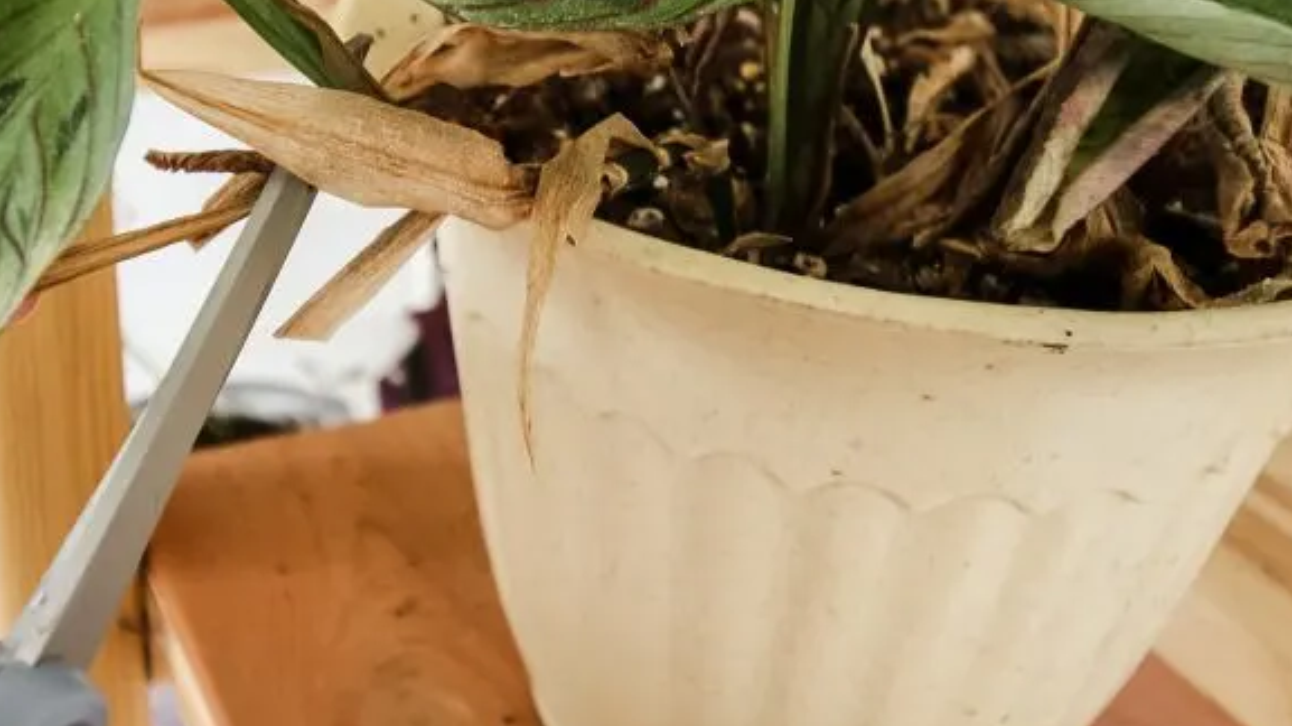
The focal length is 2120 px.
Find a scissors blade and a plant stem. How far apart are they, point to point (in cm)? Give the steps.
Scissors blade: pixel (155, 444), depth ≈ 31.0 cm
Plant stem: pixel (831, 25), depth ≈ 32.2 cm
Gap across the image ≈ 11.9 cm
Depth gap = 32.2 - 31.0 = 1.2 cm
Distance = sqrt(gap across the image^2 + depth gap^2) = sqrt(11.9^2 + 1.2^2) = 12.0 cm
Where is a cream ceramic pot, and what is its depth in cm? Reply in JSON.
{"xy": [858, 529], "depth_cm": 32.4}
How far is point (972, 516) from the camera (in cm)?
31.9
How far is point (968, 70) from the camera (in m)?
0.379
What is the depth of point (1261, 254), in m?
0.325
